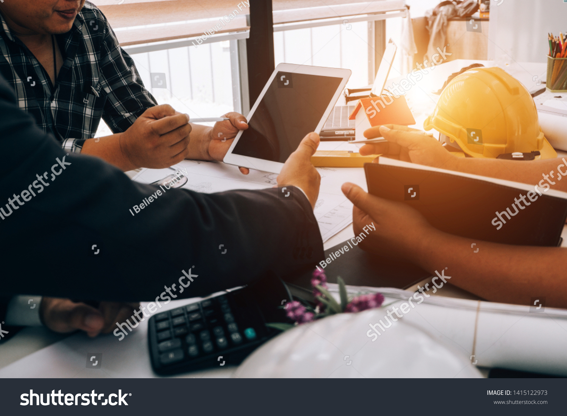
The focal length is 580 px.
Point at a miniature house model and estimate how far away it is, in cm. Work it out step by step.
Pixel: (380, 113)
Opposite edges: (349, 119), (409, 108)
Size in pixels = sqrt((409 - 349)^2 + (119 - 108)^2) = 61 px
Actual size ≈ 14.1 cm
Depth = focal length * actual size / size in pixels = 580 * 14.1 / 61 = 134.1 cm
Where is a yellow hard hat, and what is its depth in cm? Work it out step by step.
Pixel: (489, 116)
Opposite edges: (439, 97), (556, 153)
Size in pixels = sqrt((556 - 439)^2 + (153 - 97)^2) = 130 px
Actual size ≈ 25.1 cm
Depth = focal length * actual size / size in pixels = 580 * 25.1 / 130 = 112.0 cm
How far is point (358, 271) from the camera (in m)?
0.81
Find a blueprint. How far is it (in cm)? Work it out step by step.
Pixel: (232, 179)
Opposite edges: (140, 170), (351, 204)
Size in pixels = sqrt((351 - 140)^2 + (204 - 170)^2) = 214 px
Actual size ≈ 42.1 cm
Depth = focal length * actual size / size in pixels = 580 * 42.1 / 214 = 114.1 cm
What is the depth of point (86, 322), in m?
0.70
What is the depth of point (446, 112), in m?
1.18
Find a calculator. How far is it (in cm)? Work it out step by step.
Pixel: (216, 327)
Opposite edges: (150, 356), (291, 297)
Size in pixels = sqrt((291 - 150)^2 + (356 - 297)^2) = 153 px
Actual size ≈ 18.5 cm
Depth = focal length * actual size / size in pixels = 580 * 18.5 / 153 = 70.1 cm
